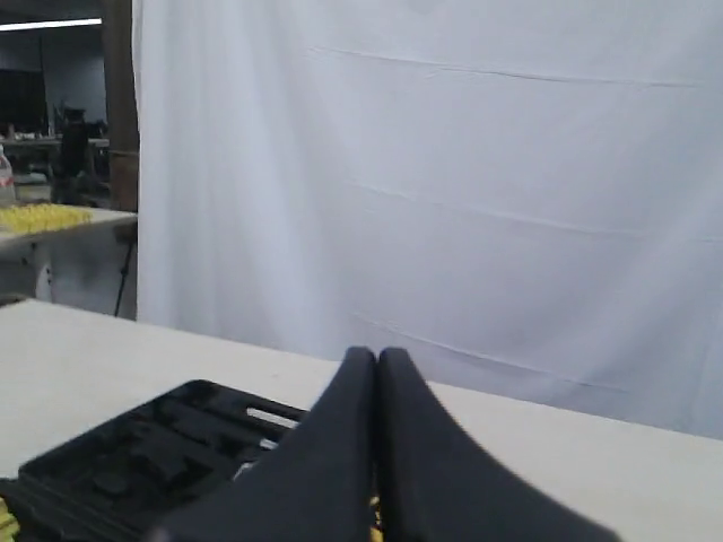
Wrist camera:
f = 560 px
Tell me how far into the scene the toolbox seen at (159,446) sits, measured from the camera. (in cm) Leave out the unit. 49.6
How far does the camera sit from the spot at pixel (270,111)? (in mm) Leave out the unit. 1014
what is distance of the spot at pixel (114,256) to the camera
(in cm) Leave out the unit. 276.6
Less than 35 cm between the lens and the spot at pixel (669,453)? No.
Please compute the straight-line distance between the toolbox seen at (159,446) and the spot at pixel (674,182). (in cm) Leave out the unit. 79.0
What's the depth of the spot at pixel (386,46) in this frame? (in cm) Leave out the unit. 95.2
